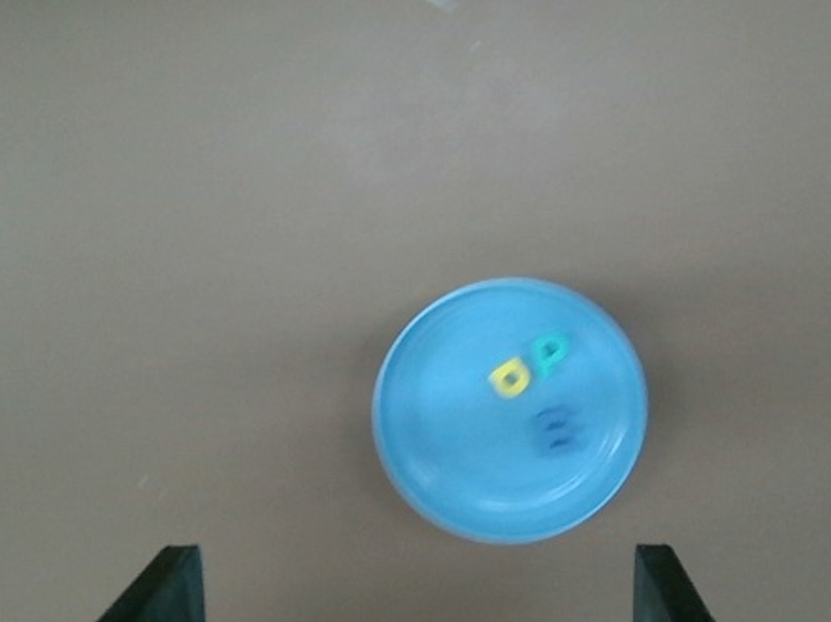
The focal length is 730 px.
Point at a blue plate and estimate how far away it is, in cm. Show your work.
Location: (509, 394)
Opposite edges: (374, 410), (647, 410)
Apparent size = 647 - 374 = 273 px
Actual size ~ 19.8 cm
Distance from the camera = focal length * actual size / apparent size = 730 * 19.8 / 273 = 52.9 cm
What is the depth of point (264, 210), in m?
0.54
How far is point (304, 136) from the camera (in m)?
0.53
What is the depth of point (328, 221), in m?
0.54
